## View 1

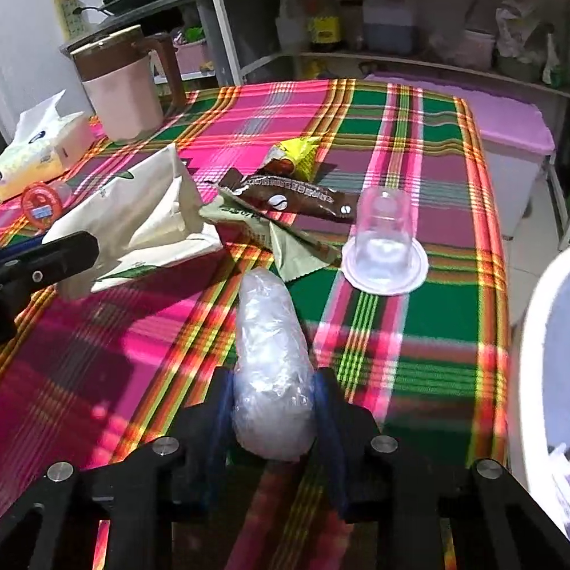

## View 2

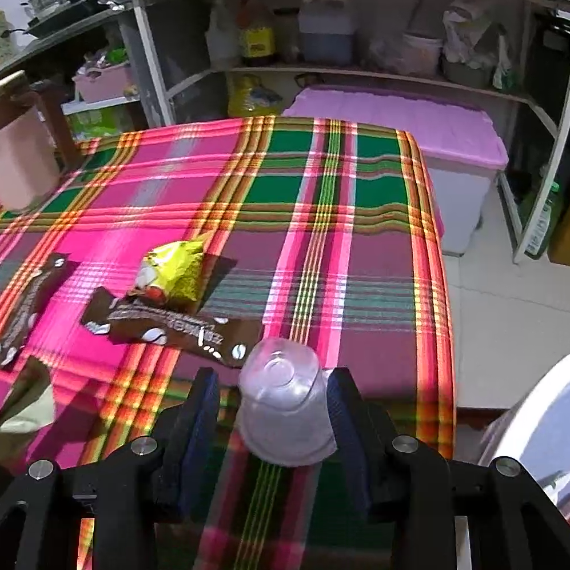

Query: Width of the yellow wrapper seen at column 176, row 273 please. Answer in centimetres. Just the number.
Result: 3
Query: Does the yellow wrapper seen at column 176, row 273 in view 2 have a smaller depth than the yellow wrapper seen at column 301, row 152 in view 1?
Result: yes
